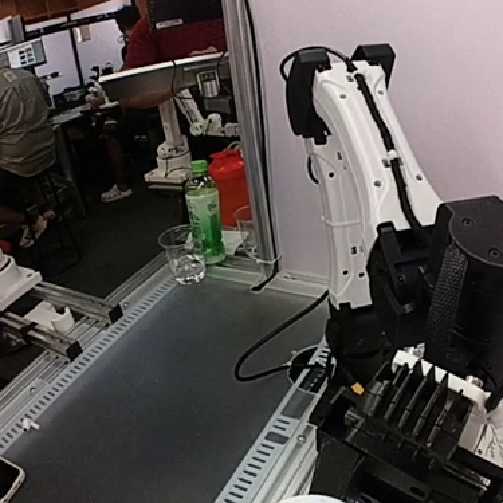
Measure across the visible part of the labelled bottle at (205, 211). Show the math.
True size: about 20.9 cm
Endpoints: (196, 161), (215, 264)
Size in the image = sqrt((215 - 196)^2 + (264 - 161)^2) = 105 px
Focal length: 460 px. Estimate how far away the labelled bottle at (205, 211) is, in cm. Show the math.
Depth = focal length * true size / size in the image = 460 * 20.9 / 105 = 91.6 cm
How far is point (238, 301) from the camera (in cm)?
81.1
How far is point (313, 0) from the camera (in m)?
0.56
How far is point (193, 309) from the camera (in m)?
0.80
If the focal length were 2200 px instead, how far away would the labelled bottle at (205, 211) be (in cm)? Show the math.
Depth = focal length * true size / size in the image = 2200 * 20.9 / 105 = 437.9 cm
